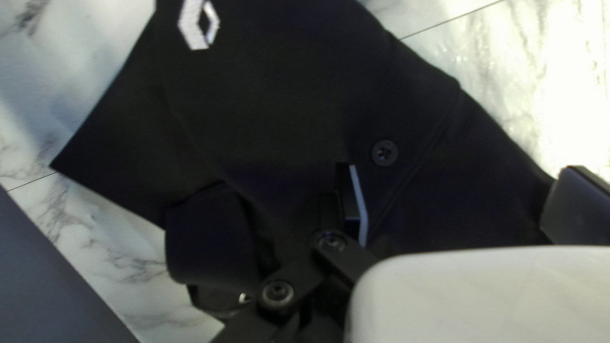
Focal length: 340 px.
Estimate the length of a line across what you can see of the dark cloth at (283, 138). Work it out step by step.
True span ≈ 25.6 cm
Endpoints: (72, 138), (508, 138)
Apparent span = 508 − 72 = 436 px
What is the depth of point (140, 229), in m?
0.306
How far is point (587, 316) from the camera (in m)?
0.063
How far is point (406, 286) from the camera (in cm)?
7.0
